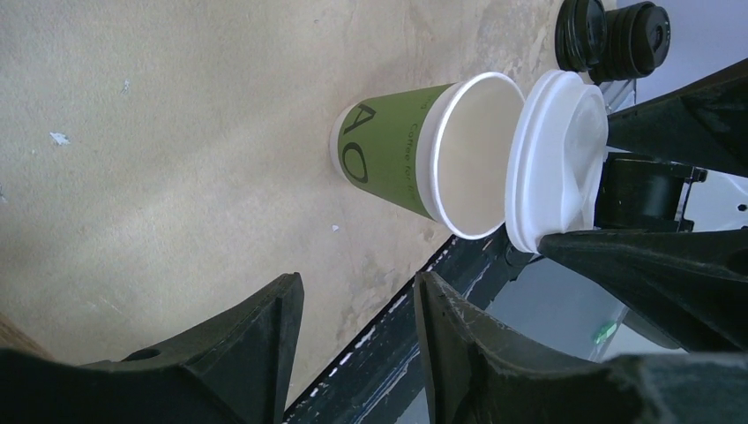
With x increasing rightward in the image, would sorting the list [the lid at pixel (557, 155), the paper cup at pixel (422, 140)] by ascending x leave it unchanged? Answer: no
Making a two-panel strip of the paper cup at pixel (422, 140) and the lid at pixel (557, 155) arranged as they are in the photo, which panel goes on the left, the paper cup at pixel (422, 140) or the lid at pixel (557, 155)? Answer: the paper cup
